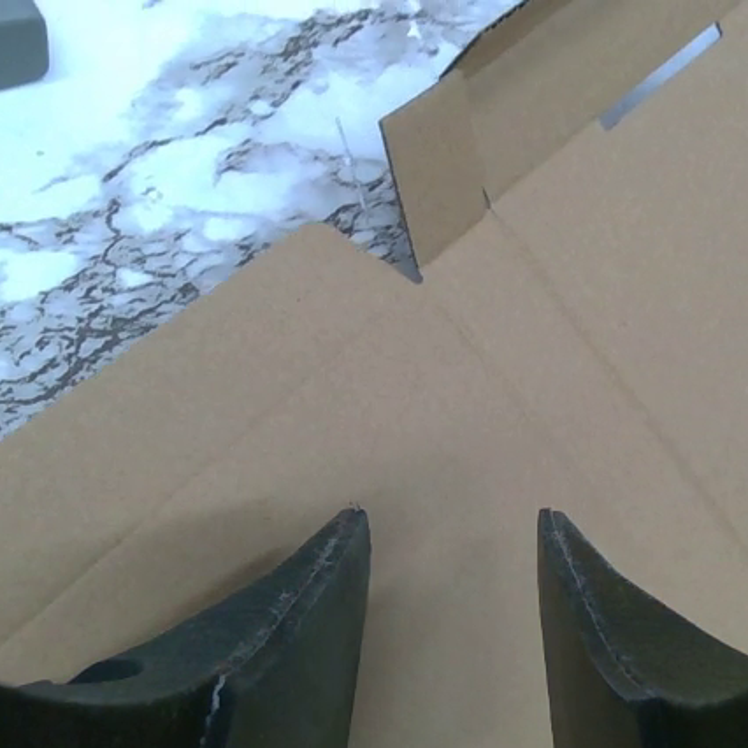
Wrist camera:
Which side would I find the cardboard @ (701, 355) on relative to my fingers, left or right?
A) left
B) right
B)

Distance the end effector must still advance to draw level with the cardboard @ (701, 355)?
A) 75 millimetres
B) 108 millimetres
A)

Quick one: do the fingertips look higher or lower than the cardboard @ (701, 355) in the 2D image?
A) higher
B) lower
B)

